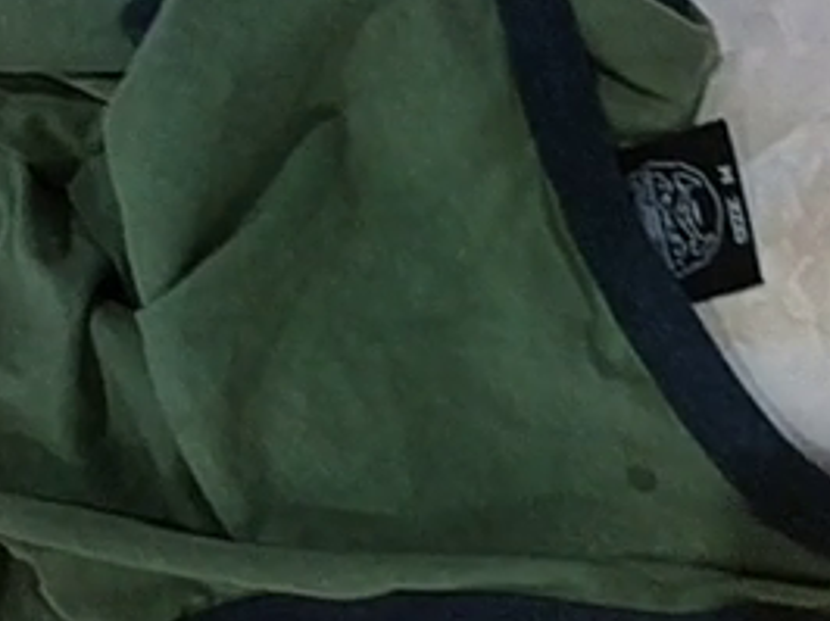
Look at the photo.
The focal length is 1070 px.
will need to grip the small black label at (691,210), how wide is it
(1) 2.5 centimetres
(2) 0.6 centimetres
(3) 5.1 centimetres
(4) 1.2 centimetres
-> (1)
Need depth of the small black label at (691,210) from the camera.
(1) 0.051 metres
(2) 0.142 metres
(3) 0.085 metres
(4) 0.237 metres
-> (4)
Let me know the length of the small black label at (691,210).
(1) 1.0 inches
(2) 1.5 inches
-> (2)
